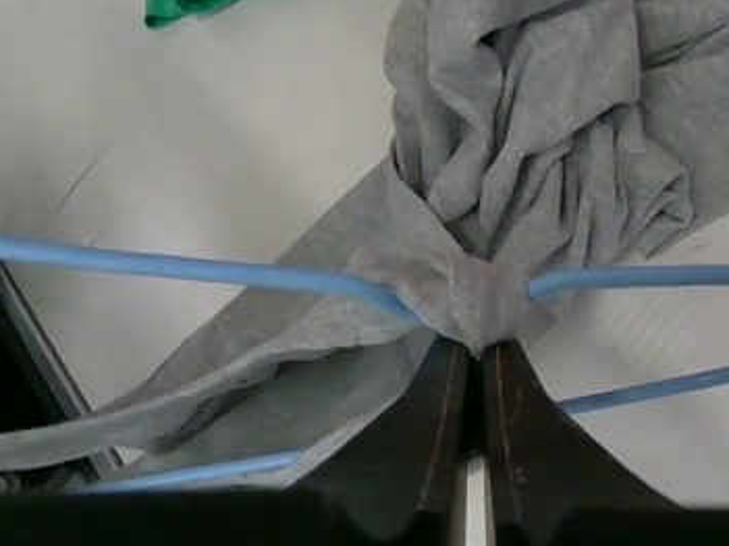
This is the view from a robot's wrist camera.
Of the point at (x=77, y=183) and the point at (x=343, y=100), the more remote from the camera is the point at (x=77, y=183).
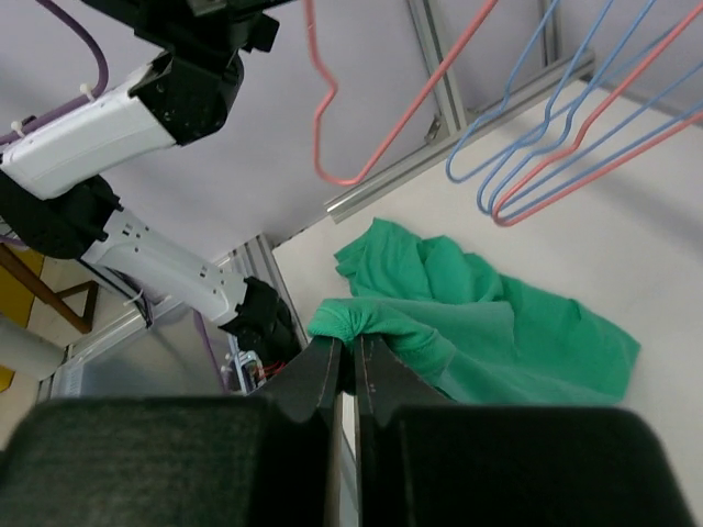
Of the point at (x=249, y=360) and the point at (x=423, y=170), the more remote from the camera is the point at (x=423, y=170).
